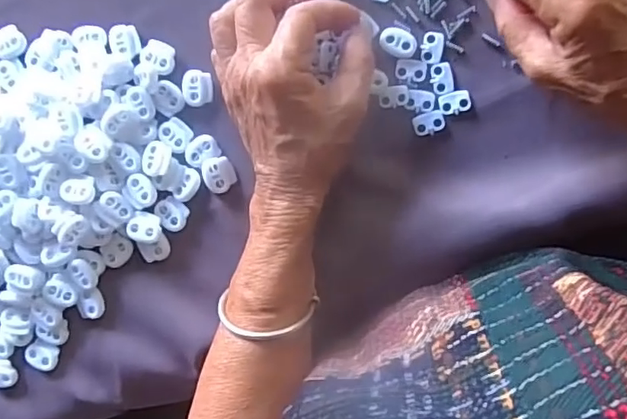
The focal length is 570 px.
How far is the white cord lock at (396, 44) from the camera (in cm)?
34.1
